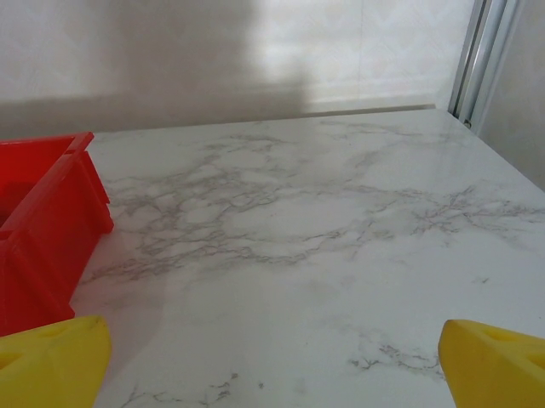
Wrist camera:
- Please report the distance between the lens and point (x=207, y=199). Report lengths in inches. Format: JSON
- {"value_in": 12.5}
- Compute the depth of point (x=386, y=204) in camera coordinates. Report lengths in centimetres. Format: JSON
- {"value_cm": 29.6}
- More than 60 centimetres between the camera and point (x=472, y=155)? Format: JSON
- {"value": false}
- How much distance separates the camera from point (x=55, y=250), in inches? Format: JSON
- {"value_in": 8.3}
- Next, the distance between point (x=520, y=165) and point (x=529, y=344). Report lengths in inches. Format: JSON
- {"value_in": 15.3}
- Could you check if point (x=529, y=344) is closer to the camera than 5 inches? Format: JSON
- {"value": true}
